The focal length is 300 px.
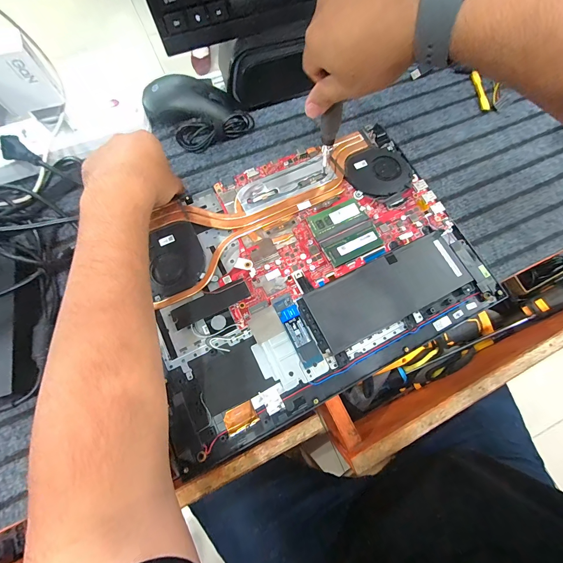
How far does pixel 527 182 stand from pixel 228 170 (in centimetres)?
41.9

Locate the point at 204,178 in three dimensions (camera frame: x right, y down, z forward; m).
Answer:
(-0.101, -0.137, 0.412)

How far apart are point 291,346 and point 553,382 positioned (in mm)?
1421

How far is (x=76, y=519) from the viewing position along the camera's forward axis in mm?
168

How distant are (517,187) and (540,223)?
0.06 m

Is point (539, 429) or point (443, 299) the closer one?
point (443, 299)

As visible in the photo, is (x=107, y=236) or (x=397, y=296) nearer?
(x=107, y=236)

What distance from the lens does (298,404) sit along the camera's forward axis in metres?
0.30

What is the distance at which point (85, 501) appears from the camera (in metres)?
0.17

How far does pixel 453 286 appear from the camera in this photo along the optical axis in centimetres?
33.5

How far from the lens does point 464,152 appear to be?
42.2 cm

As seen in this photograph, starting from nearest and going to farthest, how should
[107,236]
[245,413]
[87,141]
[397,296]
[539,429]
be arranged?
[107,236], [245,413], [397,296], [87,141], [539,429]

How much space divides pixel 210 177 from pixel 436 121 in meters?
0.35

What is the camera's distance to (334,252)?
349mm

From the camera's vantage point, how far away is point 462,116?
1.424 feet

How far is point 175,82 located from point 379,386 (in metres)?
0.51

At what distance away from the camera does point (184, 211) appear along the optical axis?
0.37 metres

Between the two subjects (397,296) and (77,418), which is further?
(397,296)

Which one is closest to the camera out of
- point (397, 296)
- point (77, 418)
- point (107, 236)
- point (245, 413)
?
point (77, 418)

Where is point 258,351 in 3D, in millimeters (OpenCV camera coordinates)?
(-23, 74, 320)

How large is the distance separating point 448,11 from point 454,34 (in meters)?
0.01

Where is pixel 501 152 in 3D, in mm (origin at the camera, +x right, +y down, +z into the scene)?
(320, -188, 417)

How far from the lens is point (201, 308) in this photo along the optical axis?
13.28 inches
